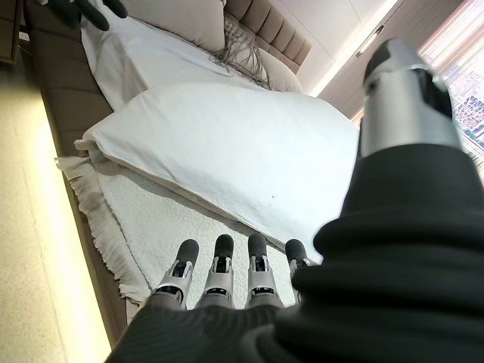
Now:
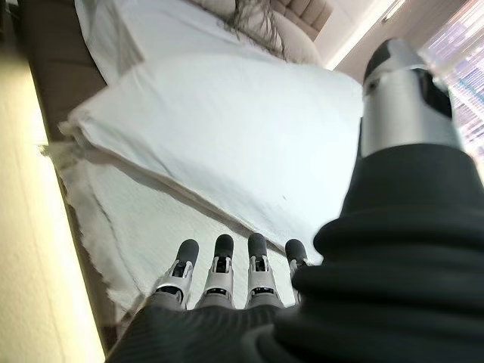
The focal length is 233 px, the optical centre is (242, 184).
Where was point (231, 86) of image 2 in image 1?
[225, 108]
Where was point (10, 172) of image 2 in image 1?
[19, 188]
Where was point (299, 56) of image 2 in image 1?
[282, 86]
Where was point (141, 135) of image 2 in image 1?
[149, 148]
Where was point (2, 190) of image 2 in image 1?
[10, 204]
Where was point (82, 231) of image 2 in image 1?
[93, 233]
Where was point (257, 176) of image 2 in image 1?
[251, 181]
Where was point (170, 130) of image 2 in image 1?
[174, 143]
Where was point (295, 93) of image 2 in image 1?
[281, 115]
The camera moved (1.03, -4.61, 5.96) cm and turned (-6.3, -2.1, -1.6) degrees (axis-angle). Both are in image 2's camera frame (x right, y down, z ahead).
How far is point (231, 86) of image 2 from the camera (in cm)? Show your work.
Match in image 1: (225, 108)
Lens distortion: small
With the camera's turn undone = (225, 108) rotated by (6.3, 2.1, 1.6) degrees = (236, 78)
Shift in y = 78 − 86 = -8 px, too small to triangulate
Estimated depth ≈ 56.5 cm
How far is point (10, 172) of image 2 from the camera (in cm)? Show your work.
Match in image 1: (19, 188)
Lens distortion: small
With the camera's turn undone = (19, 188) rotated by (6.3, 2.1, 1.6) degrees = (34, 157)
Shift in x = 34 − 10 = 24 px
Pixels from centre = 34 − 242 = -208 px
Depth = (focal length × move right − pixels from centre × move ahead) ÷ shift = (233 × 1.03 − (-208) × 5.96) ÷ 24 = (239.99 − (-1239.68)) ÷ 24 = 1479.67 ÷ 24 = 61.7 cm
